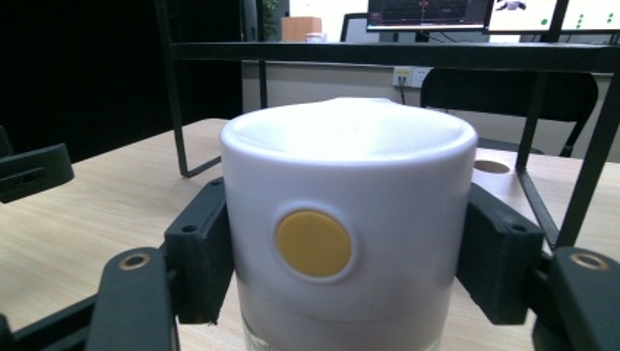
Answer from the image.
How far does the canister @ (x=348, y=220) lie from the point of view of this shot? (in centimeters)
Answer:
5.9 cm.
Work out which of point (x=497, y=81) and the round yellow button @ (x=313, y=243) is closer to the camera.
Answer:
The round yellow button @ (x=313, y=243).
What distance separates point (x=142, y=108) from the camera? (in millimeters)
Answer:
1411 mm.
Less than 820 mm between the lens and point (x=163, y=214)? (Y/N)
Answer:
Y.
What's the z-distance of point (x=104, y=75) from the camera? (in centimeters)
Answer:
123.7 cm.
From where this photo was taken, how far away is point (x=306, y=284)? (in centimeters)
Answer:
6.6 cm.
